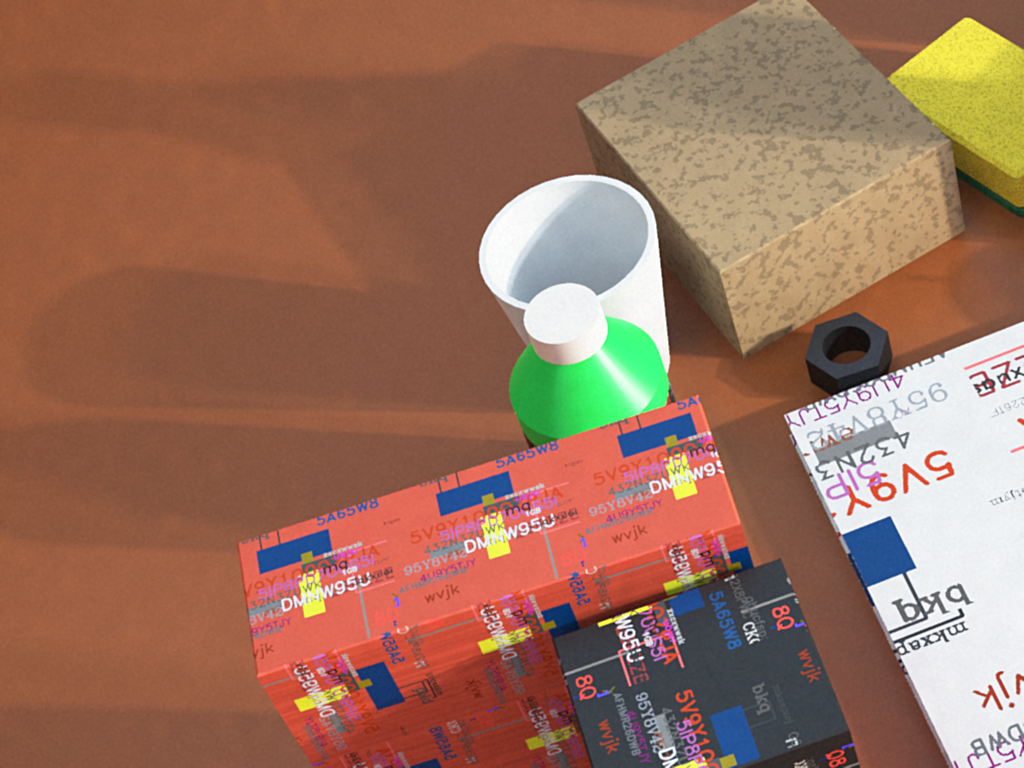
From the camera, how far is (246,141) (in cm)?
122.1

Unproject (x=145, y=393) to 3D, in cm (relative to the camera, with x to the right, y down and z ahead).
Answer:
(-17.4, 0.4, 112.8)

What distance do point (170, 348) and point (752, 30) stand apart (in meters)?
0.31

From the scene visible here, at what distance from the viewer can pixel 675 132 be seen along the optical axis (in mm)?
1062

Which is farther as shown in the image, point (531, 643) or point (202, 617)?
point (202, 617)

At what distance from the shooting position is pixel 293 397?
110.2 centimetres

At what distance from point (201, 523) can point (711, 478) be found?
1.250ft

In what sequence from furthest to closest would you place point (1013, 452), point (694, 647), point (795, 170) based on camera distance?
1. point (795, 170)
2. point (1013, 452)
3. point (694, 647)

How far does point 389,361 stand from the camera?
110.1 centimetres

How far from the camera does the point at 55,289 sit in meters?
1.19

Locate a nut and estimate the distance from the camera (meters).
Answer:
(846, 340), 1.031 meters

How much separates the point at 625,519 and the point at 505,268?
298mm

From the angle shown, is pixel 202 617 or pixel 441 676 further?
pixel 202 617

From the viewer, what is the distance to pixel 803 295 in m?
1.04

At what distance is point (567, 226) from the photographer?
104.0cm

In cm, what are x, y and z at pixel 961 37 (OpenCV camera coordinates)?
(20.7, -16.0, 109.7)

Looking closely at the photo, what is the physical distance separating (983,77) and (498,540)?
0.43m

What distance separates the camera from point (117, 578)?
41.77 inches
